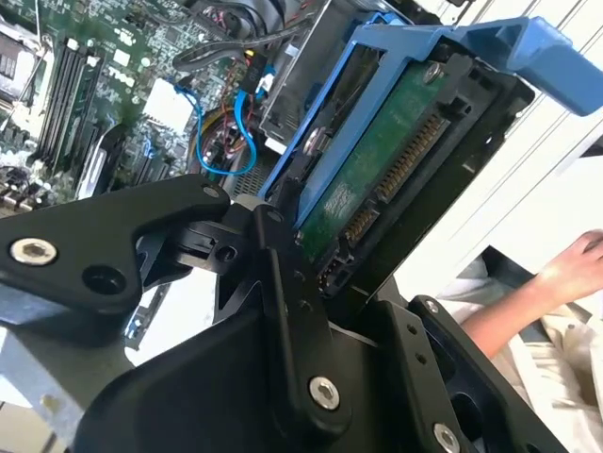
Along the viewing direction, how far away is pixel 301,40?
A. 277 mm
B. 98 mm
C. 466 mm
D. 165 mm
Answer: A
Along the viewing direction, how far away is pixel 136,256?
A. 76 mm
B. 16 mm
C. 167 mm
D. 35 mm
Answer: A
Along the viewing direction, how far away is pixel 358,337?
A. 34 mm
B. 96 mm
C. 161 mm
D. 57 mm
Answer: B
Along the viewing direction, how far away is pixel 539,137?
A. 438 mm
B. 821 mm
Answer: A
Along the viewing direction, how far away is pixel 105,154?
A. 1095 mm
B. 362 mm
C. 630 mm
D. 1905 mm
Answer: B
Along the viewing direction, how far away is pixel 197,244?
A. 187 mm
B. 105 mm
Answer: B
